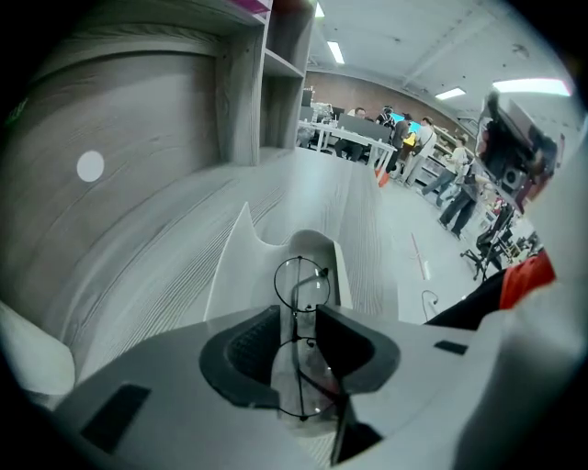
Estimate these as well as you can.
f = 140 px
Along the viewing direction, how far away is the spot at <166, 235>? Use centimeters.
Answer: About 15.7 centimeters.
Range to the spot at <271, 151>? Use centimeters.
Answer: About 46.5 centimeters.
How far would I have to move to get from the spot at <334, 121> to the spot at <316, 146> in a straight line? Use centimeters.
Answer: About 108.3 centimeters.
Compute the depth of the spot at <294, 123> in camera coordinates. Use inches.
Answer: About 17.1 inches.
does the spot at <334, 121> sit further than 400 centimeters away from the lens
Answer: Nope.
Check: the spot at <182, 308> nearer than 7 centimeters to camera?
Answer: Nope.
